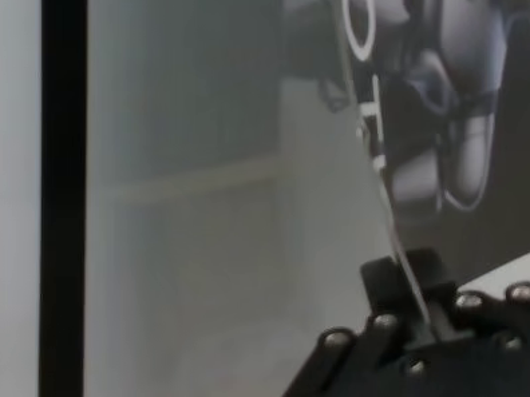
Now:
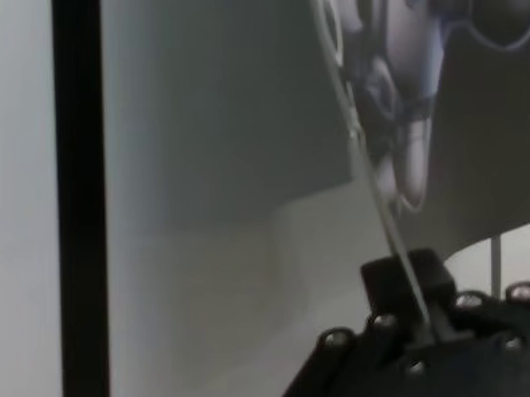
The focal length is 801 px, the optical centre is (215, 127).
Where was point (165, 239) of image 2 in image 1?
[143, 130]
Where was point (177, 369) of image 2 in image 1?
[150, 251]
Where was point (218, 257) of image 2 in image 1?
[194, 153]
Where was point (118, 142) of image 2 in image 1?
[101, 32]
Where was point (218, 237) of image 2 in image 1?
[195, 135]
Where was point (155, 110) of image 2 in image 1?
[138, 7]
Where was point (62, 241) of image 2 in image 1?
[44, 116]
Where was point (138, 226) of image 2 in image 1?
[117, 113]
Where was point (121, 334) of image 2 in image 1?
[97, 210]
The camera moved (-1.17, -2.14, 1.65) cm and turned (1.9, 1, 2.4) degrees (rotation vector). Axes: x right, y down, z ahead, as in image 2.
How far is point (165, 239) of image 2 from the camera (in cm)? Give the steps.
Same point in image 1: (143, 130)
Lens distortion: small
With the camera's turn undone = (143, 130) rotated by (-1.9, -1, -2.4) degrees = (130, 160)
Shift in y = 160 - 239 = -79 px
Pixels from centre = 160 - 127 = 33 px
Depth = (focal length * move down - pixels from centre * move ahead) / shift = (801 * (-2.14) - 33 * 1.65) / (-79) = (-1714.14 - 54.45) / (-79) = -1768.59 / (-79) = 22.4 cm
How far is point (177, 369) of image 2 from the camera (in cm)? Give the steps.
Same point in image 1: (150, 251)
Lens distortion: small
With the camera's turn undone = (150, 251) rotated by (-1.9, -1, -2.4) degrees = (141, 281)
Shift in y = 281 - 369 = -88 px
Pixels from centre = 281 - 127 = 154 px
Depth = (focal length * move down - pixels from centre * move ahead) / shift = (801 * (-2.14) - 154 * 1.65) / (-88) = (-1714.14 - 254.1) / (-88) = -1968.24 / (-88) = 22.4 cm
